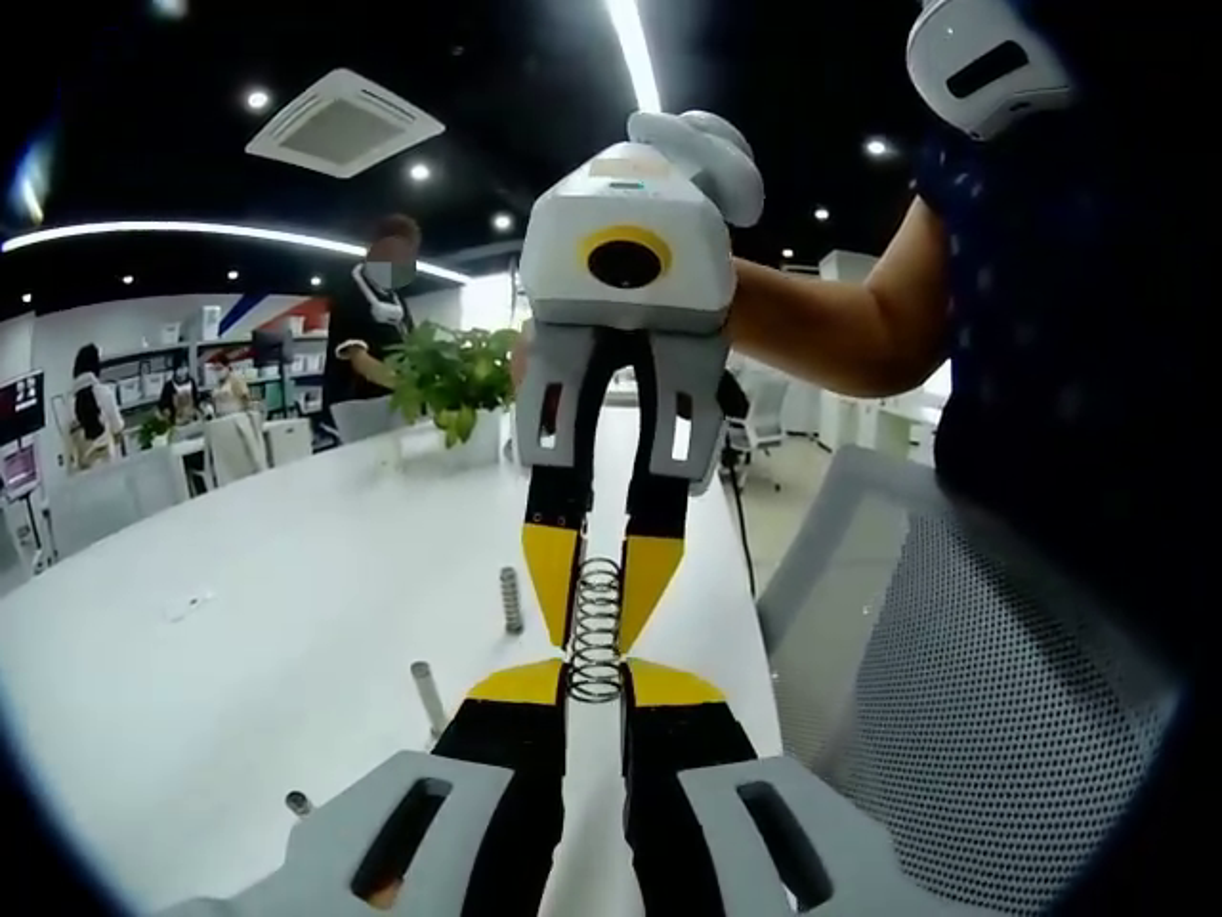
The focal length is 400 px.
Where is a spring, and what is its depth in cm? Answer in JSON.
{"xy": [596, 623], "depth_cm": 14.3}
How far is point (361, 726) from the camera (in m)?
0.19
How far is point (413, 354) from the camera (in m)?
0.74
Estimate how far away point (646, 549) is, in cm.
13.9
